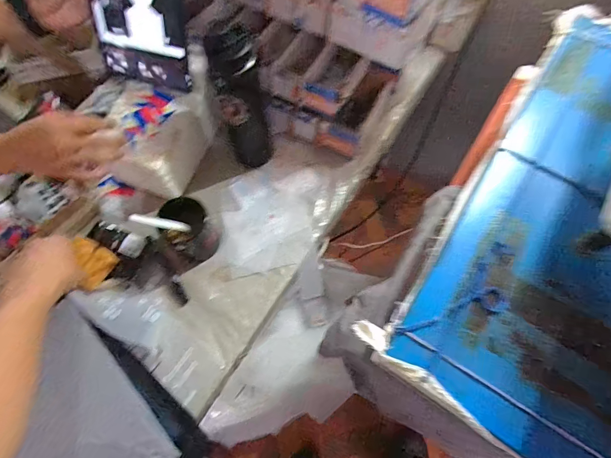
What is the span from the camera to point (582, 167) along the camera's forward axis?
44.3 centimetres

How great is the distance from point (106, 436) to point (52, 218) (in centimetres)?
39.9

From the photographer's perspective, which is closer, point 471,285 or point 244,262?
point 471,285

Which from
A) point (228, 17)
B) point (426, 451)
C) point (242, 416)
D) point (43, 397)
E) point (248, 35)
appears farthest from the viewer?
point (426, 451)

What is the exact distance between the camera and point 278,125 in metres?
0.704

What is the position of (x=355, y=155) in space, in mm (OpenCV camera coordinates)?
(102, -149, 720)

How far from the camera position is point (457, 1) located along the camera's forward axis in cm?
76.7

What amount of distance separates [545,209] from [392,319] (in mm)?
230

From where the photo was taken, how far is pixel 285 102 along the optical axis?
676mm

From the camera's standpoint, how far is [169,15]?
563mm

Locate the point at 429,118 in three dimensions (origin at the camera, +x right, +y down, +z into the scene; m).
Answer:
(0.379, -0.335, 1.080)

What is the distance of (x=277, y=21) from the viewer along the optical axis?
63.7 centimetres

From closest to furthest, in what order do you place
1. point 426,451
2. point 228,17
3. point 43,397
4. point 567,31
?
point 43,397 → point 567,31 → point 228,17 → point 426,451

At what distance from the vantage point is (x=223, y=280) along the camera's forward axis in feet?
2.054

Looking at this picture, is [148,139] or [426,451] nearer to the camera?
[148,139]

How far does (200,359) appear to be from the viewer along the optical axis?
573 mm

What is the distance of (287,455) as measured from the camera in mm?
1192

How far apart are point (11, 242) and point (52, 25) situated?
38.7 cm

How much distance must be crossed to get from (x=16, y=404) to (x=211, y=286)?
1.038 ft

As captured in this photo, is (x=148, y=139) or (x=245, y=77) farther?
(x=148, y=139)

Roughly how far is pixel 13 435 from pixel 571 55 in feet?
2.638

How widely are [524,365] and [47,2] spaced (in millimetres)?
855

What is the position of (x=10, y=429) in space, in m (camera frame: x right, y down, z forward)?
(-0.263, 0.179, 0.316)
